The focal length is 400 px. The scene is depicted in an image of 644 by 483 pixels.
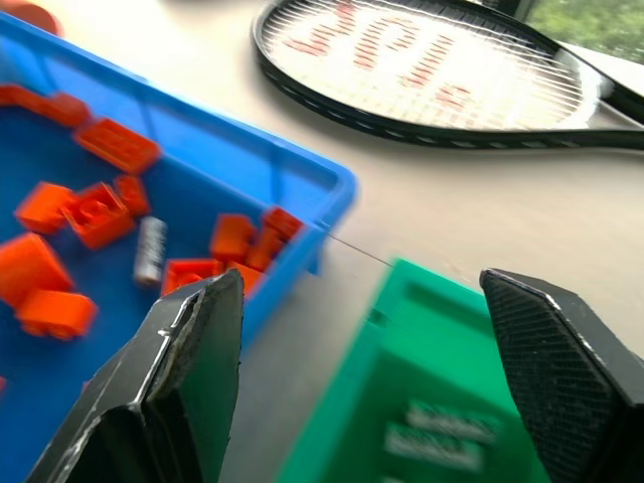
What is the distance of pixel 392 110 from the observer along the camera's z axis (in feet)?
1.114

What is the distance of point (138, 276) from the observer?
0.730ft

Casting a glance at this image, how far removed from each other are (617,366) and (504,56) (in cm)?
41.8

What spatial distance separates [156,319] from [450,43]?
0.436 metres

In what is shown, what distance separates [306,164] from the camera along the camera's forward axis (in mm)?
222

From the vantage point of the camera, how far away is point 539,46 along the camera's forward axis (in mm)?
391

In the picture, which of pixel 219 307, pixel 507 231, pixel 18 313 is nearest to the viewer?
pixel 219 307

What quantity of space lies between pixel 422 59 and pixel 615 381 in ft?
1.290

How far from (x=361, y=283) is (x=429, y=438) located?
0.297 ft

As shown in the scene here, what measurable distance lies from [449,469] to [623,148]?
1.024 feet

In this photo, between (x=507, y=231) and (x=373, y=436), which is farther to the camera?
(x=507, y=231)

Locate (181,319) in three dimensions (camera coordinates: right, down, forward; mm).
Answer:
(-24, 13, 69)

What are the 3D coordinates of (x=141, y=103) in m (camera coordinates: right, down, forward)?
(-0.120, -0.095, 0.267)

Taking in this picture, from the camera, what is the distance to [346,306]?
22.5 centimetres

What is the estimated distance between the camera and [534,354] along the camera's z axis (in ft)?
0.249

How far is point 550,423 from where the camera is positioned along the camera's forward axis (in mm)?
71

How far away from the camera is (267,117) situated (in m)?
0.340

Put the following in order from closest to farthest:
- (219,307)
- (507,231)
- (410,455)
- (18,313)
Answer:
1. (219,307)
2. (410,455)
3. (18,313)
4. (507,231)

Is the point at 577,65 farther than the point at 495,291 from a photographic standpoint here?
Yes

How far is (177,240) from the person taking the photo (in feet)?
0.824

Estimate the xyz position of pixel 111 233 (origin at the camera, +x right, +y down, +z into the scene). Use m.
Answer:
(-0.127, -0.005, 0.242)

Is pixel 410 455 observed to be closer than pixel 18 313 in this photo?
Yes

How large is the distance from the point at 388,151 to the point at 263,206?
0.394ft
